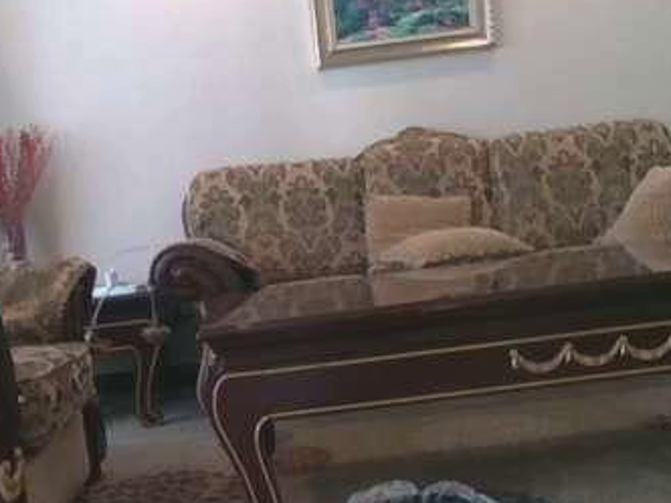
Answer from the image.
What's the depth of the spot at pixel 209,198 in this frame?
about 336.7 cm
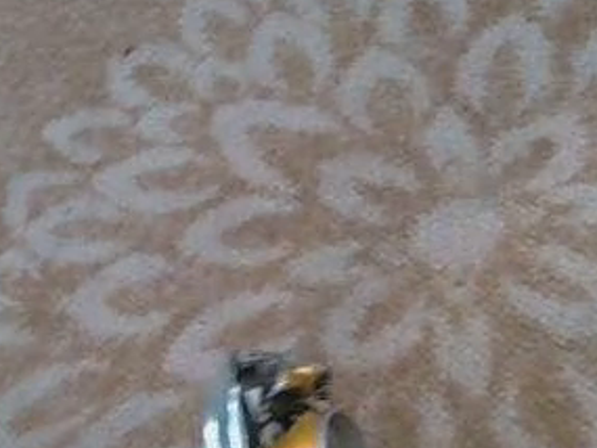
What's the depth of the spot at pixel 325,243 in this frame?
about 30.6 cm
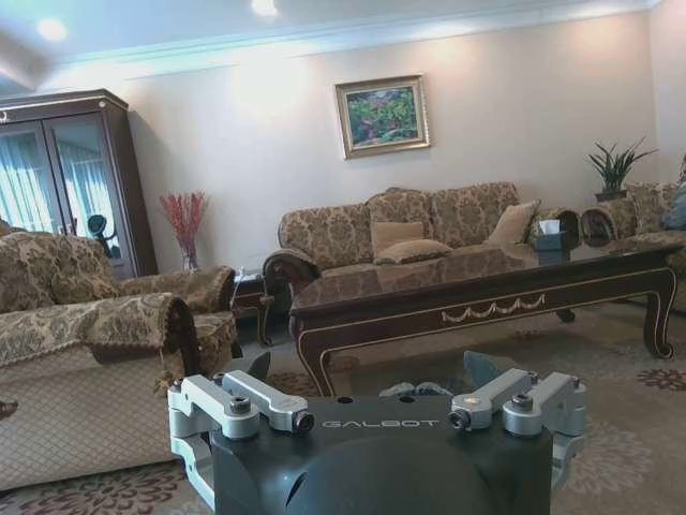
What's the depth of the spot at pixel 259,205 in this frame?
about 373.8 cm
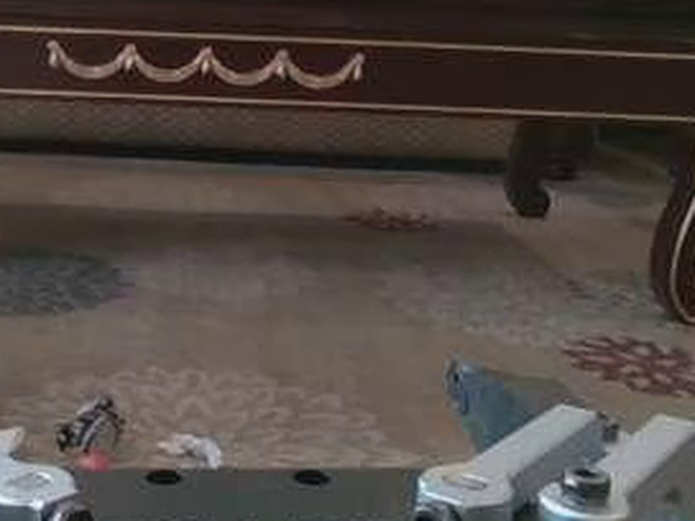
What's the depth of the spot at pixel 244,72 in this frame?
about 142.2 cm
